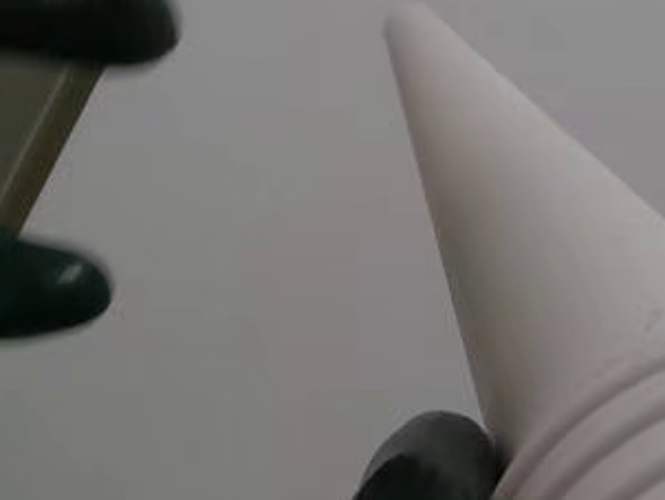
Need depth of the spot at pixel x=5, y=238 from the camera. Measure in mm.
The depth is 175 millimeters.
Checking: how far is the spot at pixel x=417, y=485 from my camera right now? Measure in mm.
I'd estimate 67 millimeters.
distance from the spot at pixel x=95, y=285 to the spot at pixel x=404, y=494? Measure in mm.
It comes to 131 millimeters.
Can you tell if the spot at pixel x=404, y=494 is closer to the camera than the spot at pixel x=142, y=14?
yes
Depth-wise, how much farther is the spot at pixel x=95, y=285 than the spot at pixel x=571, y=241? Measure in mm.
by 91 millimeters
Where along the depth axis is the spot at pixel x=646, y=476, counting from the camera? Measure in mm.
The camera is 59 millimeters from the spot at pixel x=646, y=476.
